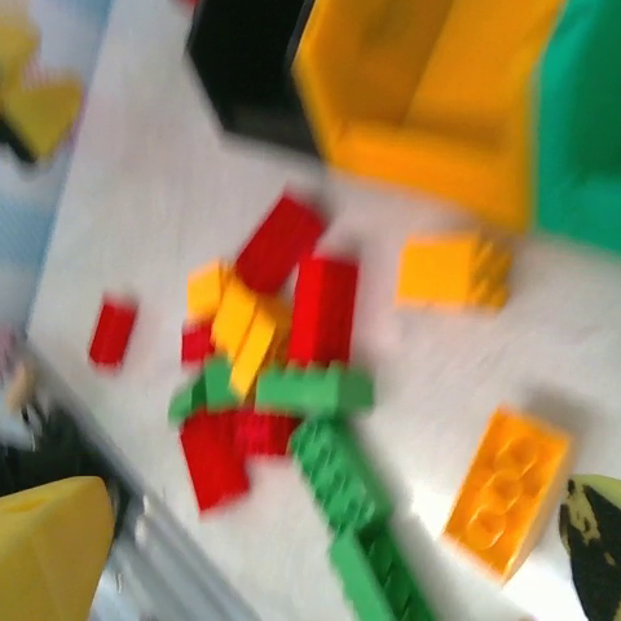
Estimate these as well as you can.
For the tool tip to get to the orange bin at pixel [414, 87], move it 4.7 centimeters right, 6.0 centimeters up and 24.3 centimeters forward.
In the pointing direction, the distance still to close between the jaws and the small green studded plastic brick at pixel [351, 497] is 12.3 centimeters.
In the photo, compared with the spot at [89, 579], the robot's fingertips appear higher.
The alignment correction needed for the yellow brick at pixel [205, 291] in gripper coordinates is 8.7 centimeters left and 7.0 centimeters down.
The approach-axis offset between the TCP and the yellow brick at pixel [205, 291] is 25.4 centimeters.
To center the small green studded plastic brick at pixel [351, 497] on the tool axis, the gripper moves 1.1 centimeters right and 12.6 centimeters down.
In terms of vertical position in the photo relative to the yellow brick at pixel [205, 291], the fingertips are further down.
